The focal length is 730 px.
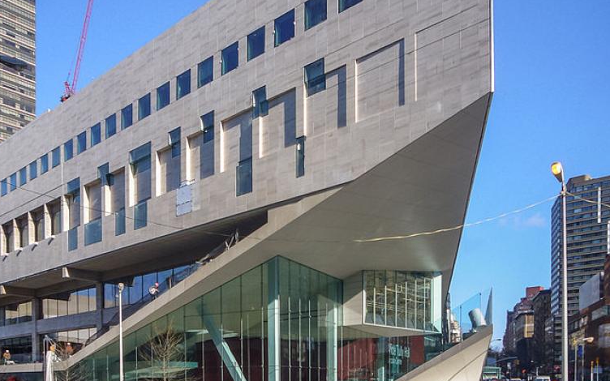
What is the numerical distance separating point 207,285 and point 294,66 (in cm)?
1083

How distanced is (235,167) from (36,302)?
106ft

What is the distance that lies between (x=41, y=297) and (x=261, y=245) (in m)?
33.3

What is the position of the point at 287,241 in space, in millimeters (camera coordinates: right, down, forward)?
(-752, 2185, 31384)

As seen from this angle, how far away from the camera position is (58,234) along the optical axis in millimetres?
46897

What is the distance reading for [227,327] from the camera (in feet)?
115

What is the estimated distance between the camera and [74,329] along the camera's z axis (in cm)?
5209

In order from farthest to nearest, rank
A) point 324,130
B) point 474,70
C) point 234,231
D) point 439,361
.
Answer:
point 439,361
point 234,231
point 324,130
point 474,70

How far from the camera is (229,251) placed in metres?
31.8

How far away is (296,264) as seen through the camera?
1360 inches

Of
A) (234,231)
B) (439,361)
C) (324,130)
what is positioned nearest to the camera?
(324,130)

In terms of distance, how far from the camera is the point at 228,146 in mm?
33907

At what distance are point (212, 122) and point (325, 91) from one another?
23.7 feet

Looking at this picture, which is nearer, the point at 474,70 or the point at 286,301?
the point at 474,70

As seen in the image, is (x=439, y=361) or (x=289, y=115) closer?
(x=289, y=115)

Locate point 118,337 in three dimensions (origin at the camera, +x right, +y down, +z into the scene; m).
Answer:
(-9.51, 7.49, 37.02)

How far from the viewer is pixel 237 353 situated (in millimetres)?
34620

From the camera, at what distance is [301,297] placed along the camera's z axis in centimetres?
3531

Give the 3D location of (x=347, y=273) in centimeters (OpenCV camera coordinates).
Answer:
(228, 446, 3904)

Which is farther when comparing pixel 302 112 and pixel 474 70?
pixel 302 112

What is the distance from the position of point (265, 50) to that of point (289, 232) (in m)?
8.18

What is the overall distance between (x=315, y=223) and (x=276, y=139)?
4074mm

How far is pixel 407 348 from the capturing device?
140 feet
